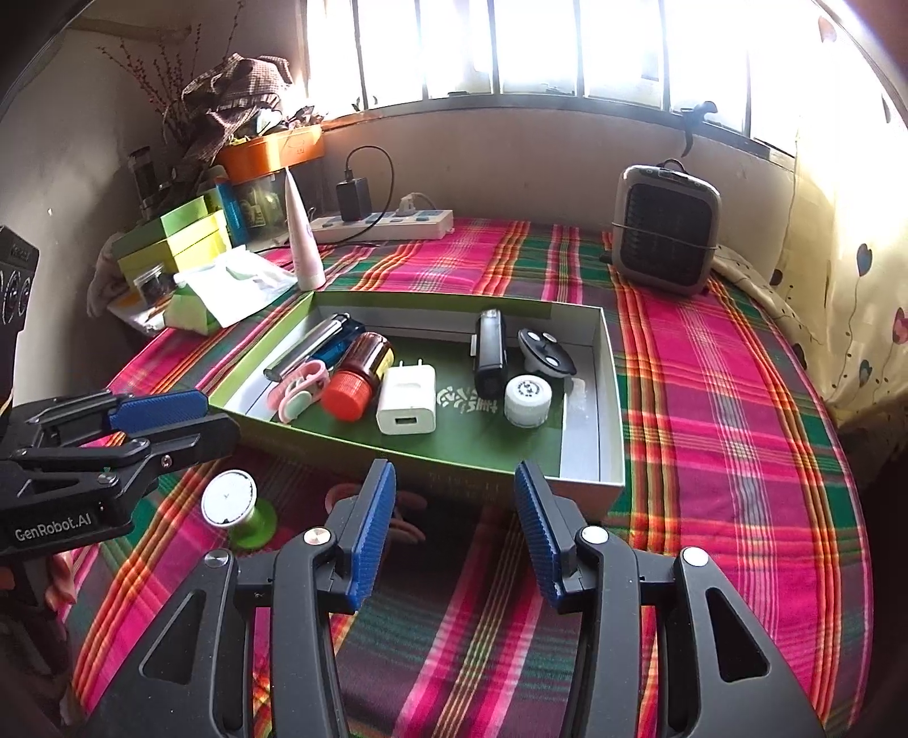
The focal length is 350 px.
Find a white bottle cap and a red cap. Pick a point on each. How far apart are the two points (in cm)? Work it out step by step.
White bottle cap: at (528, 395), depth ≈ 19.5 cm
Red cap: at (345, 398), depth ≈ 19.6 cm
Gap across the image ≈ 10.5 cm
Depth gap = 19.6 - 19.5 = 0.1 cm
Straight-line distance = sqrt(gap across the image^2 + depth gap^2) = sqrt(10.5^2 + 0.1^2) = 10.5 cm
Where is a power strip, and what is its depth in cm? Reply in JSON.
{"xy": [427, 223], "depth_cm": 45.1}
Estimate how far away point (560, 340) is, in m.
0.257
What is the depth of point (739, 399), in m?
0.203
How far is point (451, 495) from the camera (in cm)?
16.5
